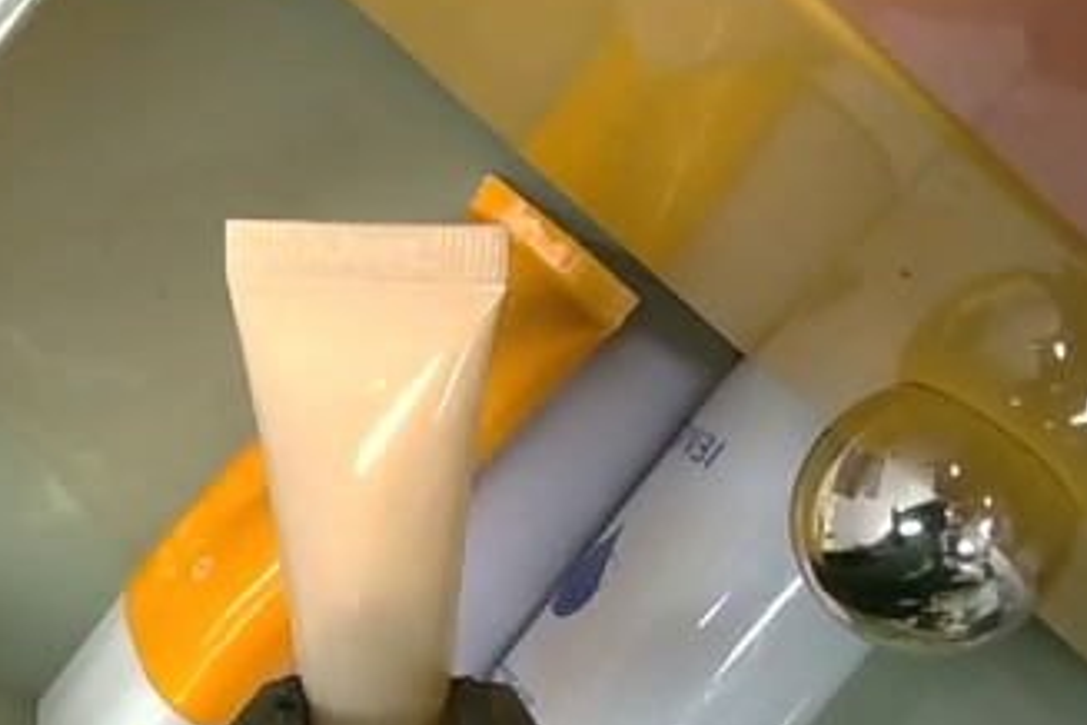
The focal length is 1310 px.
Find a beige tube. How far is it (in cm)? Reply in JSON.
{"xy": [367, 320], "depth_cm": 11.5}
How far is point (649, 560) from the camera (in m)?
0.195
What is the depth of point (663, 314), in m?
0.200
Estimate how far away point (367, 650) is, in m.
0.125
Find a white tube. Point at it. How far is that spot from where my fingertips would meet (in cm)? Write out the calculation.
Where the fingertips would meet: pixel (398, 719), depth ≈ 14.9 cm
White tube: pixel (679, 656), depth ≈ 19.3 cm
Forward = object depth - fingertip depth = 19.3 - 14.9 = 4.4 cm
Right of the fingertips ≈ 4.0 cm
Down from the fingertips ≈ -0.3 cm
Straight-line distance = √(forward² + right² + down²) = √(4.4² + 4.0² + (-0.3)²) = 6.0 cm
